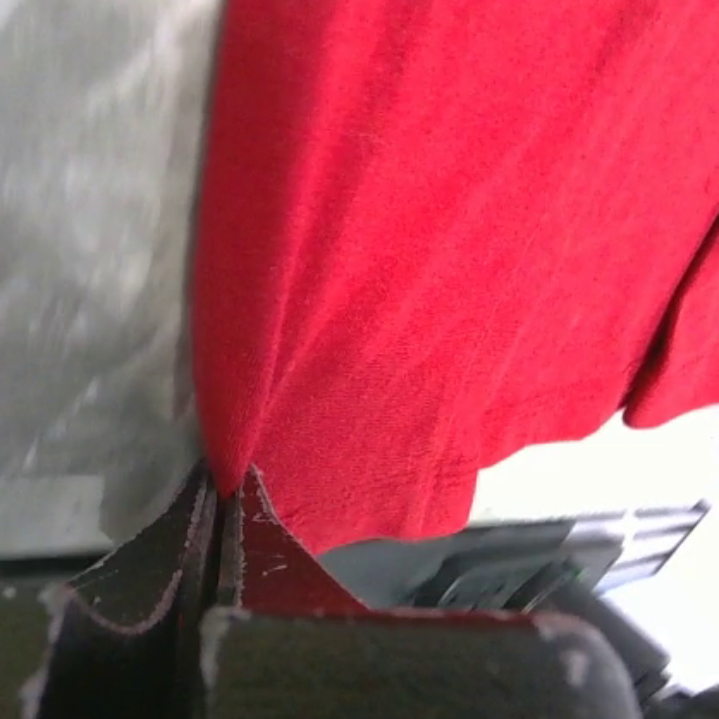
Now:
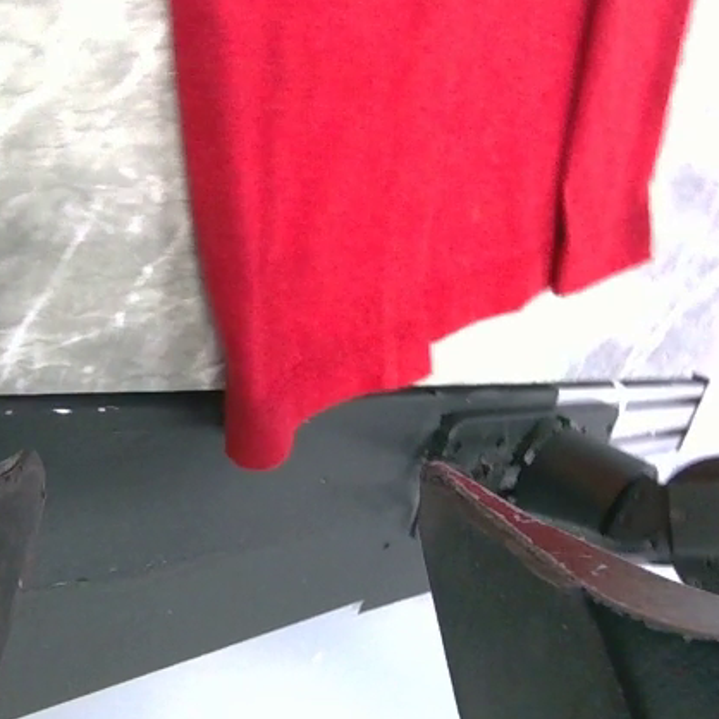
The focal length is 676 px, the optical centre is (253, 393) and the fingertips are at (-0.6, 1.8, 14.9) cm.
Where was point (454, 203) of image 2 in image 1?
[560, 304]
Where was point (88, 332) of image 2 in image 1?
out of view
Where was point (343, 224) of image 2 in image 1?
[414, 324]
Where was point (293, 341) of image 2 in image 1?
[293, 478]
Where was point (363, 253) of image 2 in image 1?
[428, 365]
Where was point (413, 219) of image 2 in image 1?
[507, 321]
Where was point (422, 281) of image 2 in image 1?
[489, 400]
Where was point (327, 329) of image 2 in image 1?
[346, 463]
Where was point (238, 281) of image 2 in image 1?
[238, 400]
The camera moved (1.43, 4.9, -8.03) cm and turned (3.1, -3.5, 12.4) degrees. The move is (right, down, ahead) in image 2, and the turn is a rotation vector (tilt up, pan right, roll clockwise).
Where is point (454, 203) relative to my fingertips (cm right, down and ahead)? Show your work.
Same point in image 1: (560, 304)
Lens distortion: small
Corrected for the turn = (560, 304) rotated by (-3.1, 3.5, -12.4) degrees = (585, 269)
Parallax in x = 585 - 454 = 131 px
Pixels from centre = 585 - 253 = 332 px
Depth = (focal length × move right - pixels from centre × move ahead) / parallax = (676 × 1.43 - 332 × (-8.03)) / 131 = (966.68 - (-2665.96)) / 131 = 3632.64 / 131 = 27.7 cm
Right of the camera = (x - centre x) × depth / focal length = (454 - 253) × 27.7 / 676 = 8.2 cm
Down from the camera = (y - centre y) × depth / focal length = (203 - 393) × 27.7 / 676 = -7.8 cm
From the fingertips = (right, down, depth) - fingertips = (8.2, -7.8, 27.7) - (-0.6, 1.8, 14.9) = (8.8, -9.6, 12.8) cm
Between the fingers? no
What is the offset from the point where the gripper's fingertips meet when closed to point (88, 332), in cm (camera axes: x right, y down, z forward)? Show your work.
Same point in image 1: out of view, so can't triangulate
Depth ≈ 19.8 cm
Right of the camera = (x - centre x) × depth / focal length = (88 - 253) × 19.8 / 676 = -4.8 cm
Down from the camera = (y - centre y) × depth / focal length = (332 - 393) × 19.8 / 676 = -1.8 cm
From the fingertips = (right, down, depth) - fingertips = (-4.8, -1.8, 19.8) - (-0.6, 1.8, 14.9) = (-4.2, -3.6, 4.9) cm
Between the fingers? no
